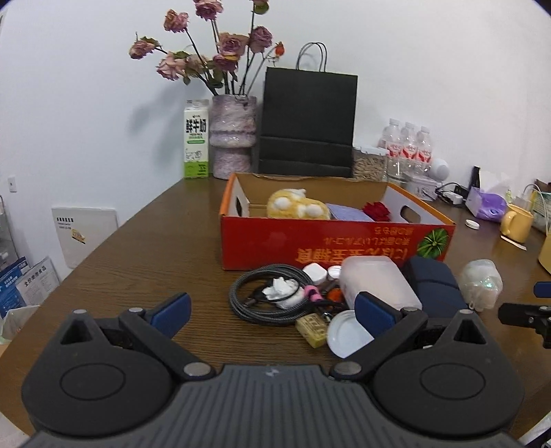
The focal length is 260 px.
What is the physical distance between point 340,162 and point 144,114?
0.66 m

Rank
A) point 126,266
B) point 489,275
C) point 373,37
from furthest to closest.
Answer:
point 373,37
point 126,266
point 489,275

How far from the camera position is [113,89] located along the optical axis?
0.69 metres

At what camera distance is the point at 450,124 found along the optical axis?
2.316 feet

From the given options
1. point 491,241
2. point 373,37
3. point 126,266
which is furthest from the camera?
point 373,37

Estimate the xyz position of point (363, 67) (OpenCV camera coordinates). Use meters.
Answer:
(0.284, -0.515, 0.657)

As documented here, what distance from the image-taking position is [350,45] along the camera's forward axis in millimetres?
629

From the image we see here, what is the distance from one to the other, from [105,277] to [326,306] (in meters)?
0.27

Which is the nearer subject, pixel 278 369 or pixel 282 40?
pixel 278 369

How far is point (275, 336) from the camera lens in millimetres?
220

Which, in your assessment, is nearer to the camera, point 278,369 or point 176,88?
point 278,369

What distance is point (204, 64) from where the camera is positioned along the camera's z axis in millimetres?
575

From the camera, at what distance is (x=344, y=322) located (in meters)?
0.20

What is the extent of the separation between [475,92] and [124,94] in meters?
1.29

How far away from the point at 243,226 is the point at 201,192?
35.4cm

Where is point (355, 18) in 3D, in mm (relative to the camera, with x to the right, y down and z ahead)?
(263, -679, 583)

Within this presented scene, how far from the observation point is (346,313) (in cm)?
20.3

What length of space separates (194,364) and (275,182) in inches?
17.77

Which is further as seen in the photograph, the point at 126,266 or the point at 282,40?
the point at 282,40

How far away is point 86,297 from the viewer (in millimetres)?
232

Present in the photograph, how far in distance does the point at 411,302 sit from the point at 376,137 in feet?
2.25

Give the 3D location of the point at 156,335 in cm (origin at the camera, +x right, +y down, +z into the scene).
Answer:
(-3.9, 3.5, 7.4)

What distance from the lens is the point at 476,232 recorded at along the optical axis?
19.08 inches
